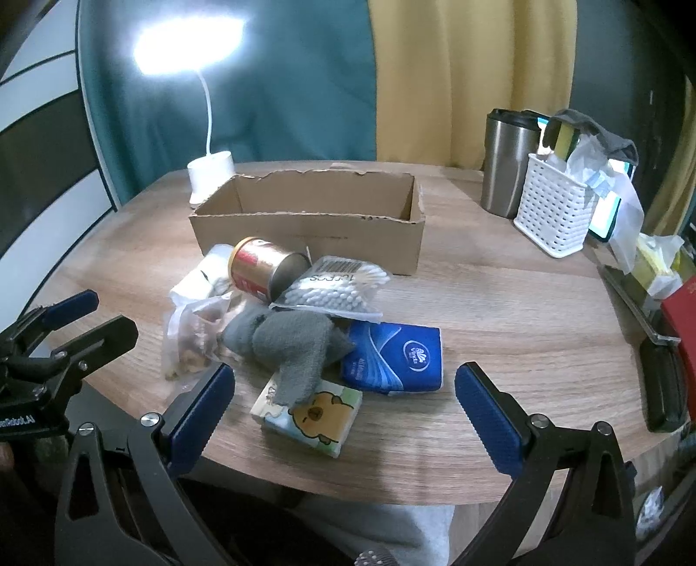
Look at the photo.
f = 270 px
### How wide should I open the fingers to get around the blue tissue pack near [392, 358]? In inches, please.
3

